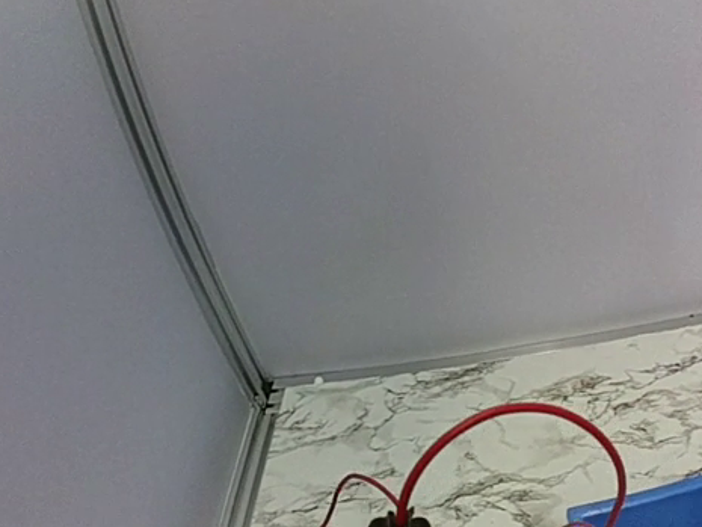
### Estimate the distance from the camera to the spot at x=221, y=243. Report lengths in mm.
639 millimeters

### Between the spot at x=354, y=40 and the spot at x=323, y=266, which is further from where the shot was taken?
The spot at x=323, y=266

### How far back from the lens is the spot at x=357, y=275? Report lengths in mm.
640 millimeters

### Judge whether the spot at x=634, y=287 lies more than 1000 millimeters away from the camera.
No

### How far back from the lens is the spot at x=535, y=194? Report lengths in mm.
552 millimeters

